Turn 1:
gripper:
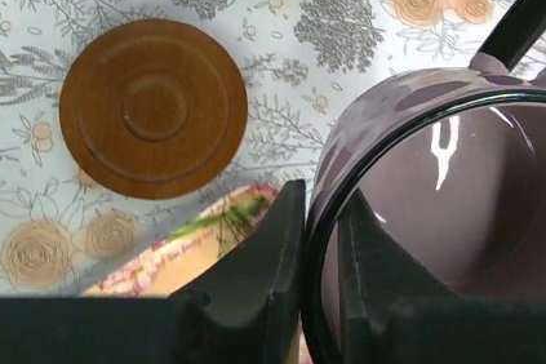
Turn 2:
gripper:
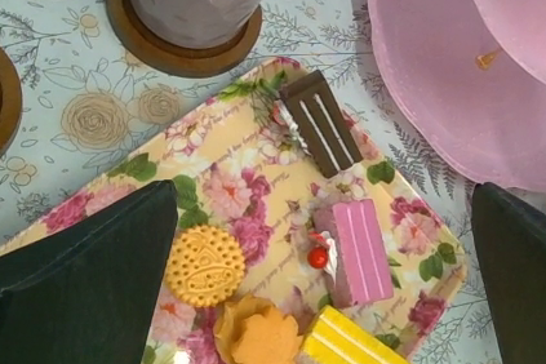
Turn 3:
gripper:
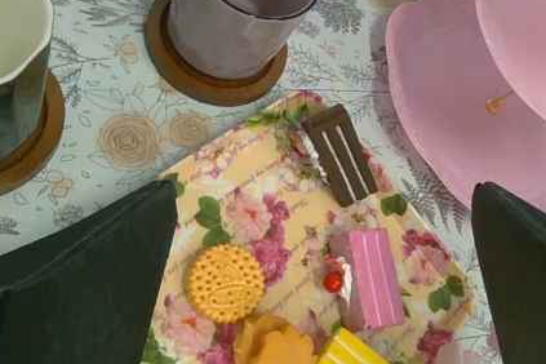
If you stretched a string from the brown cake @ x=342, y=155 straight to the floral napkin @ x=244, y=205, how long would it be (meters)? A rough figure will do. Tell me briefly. I'd say 0.08 m.
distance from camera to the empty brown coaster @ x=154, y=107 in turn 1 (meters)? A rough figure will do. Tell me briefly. Around 0.33 m.
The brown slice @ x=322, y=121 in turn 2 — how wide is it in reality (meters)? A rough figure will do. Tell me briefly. It's about 0.03 m across.
